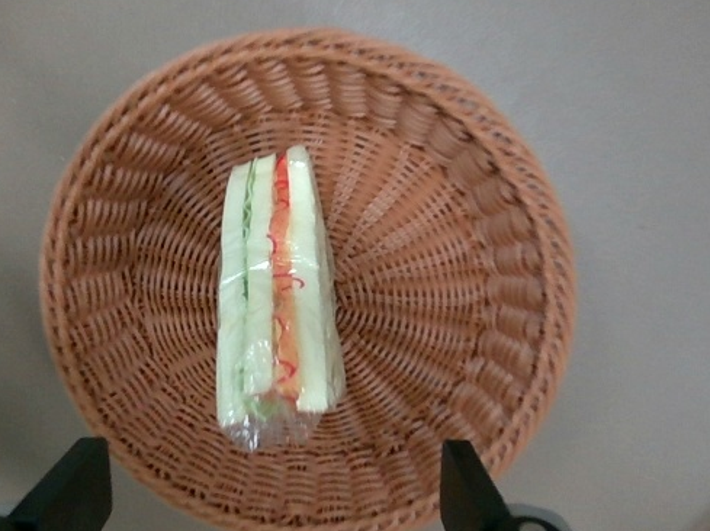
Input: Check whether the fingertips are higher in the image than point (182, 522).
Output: yes
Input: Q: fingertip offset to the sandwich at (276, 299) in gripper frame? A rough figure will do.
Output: left by 0.01 metres, then up by 0.02 metres, then forward by 0.10 metres
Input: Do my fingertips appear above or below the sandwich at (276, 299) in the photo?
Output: below
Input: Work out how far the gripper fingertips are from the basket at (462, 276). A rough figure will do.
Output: 0.21 metres
